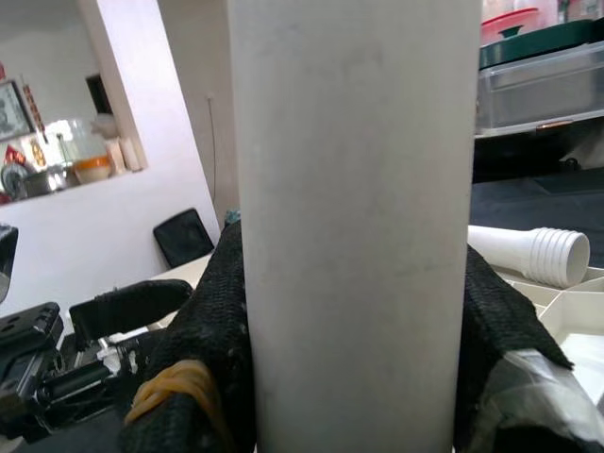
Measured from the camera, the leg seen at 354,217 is 5 centimetres away.
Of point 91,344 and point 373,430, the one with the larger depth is point 91,344.
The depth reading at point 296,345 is 6 centimetres.
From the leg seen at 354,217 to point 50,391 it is 18 centimetres.
